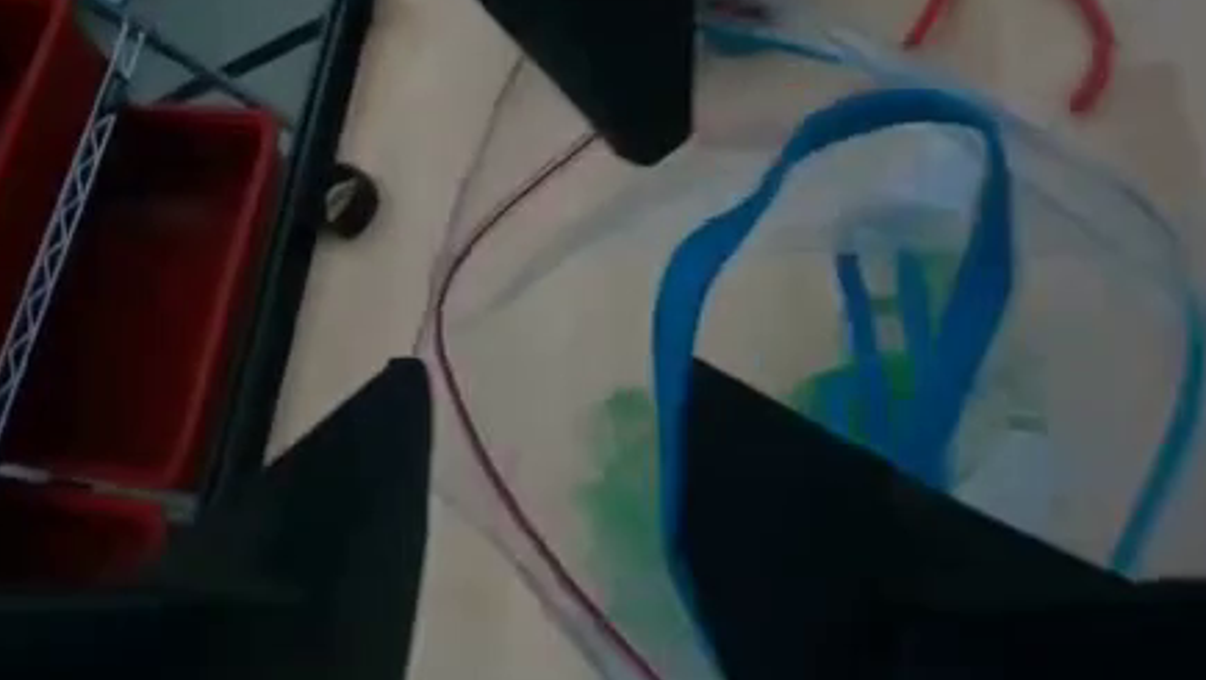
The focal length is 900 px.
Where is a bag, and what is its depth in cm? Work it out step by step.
Position in the image: (783, 251)
Edge pixels: (454, 424), (1145, 200)
Size in pixels = √((1145 - 454)² + (424 - 200)²) = 726 px
Physical size ≈ 24.9 cm
Distance from the camera = focal length × physical size / size in pixels = 900 × 24.9 / 726 = 30.9 cm
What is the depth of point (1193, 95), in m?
0.247
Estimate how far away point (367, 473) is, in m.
0.074
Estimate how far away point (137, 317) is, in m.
1.268
